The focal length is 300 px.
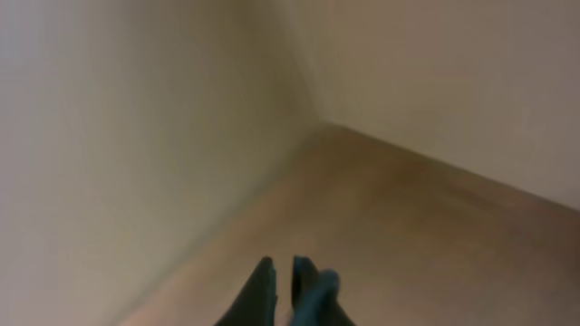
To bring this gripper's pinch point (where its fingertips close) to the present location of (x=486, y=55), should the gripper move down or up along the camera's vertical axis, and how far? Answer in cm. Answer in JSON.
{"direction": "up", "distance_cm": 15.0}

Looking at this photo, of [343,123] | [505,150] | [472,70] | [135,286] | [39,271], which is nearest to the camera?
[472,70]

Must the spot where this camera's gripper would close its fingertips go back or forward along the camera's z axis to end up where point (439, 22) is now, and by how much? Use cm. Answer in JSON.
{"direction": "forward", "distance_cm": 23.5}

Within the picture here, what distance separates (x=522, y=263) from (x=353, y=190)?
0.249m

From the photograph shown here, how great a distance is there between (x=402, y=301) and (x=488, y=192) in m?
0.201

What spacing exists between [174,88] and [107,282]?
359 mm

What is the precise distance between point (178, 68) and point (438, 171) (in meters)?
0.449

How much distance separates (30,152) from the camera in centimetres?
38.9

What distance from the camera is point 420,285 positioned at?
1.224ft

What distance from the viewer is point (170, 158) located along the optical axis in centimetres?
50.4

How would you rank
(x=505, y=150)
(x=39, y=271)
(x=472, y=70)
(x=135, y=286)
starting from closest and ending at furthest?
(x=472, y=70)
(x=505, y=150)
(x=39, y=271)
(x=135, y=286)

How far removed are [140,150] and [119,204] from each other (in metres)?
0.096

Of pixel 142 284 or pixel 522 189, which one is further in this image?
pixel 142 284

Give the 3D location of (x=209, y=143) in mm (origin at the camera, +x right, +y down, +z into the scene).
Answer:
(-141, -34, 537)

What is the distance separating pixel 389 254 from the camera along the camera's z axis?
0.418 m

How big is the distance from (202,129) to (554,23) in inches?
18.45

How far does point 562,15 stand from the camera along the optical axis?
0.804 ft

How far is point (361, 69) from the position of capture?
485 mm

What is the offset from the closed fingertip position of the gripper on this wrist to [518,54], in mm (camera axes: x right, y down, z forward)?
(231, -142, 194)

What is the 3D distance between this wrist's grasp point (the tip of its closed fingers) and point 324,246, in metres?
0.392

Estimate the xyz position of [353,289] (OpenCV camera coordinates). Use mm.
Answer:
(93, 176, 405)

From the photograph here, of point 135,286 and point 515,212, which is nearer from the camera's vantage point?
point 515,212

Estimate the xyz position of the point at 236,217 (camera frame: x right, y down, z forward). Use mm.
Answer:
(-102, 113, 597)

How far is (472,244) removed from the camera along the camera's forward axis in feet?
1.250

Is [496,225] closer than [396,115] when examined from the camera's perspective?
Yes

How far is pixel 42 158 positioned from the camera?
398 millimetres

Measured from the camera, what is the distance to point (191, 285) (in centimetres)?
52.5
